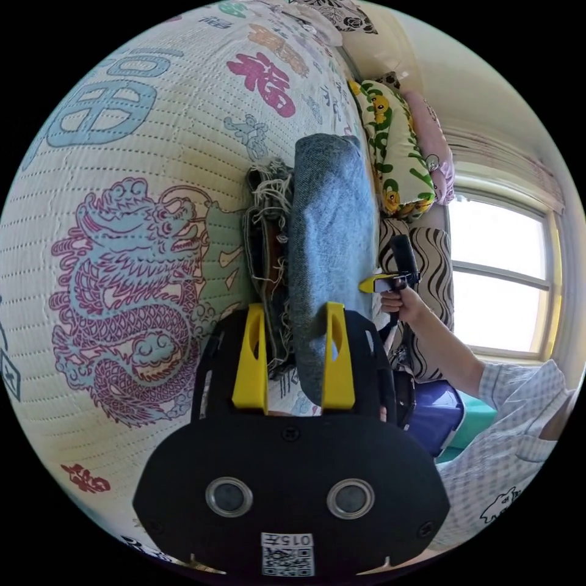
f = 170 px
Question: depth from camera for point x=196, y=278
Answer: 107 millimetres.

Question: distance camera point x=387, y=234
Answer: 946 millimetres.

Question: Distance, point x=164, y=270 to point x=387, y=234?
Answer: 1149 millimetres.

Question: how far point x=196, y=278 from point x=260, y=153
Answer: 135 millimetres.

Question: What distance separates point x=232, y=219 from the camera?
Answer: 123 millimetres.

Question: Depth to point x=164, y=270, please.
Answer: 87 millimetres.

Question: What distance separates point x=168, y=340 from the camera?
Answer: 92 millimetres.

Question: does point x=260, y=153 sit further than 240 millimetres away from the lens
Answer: No.

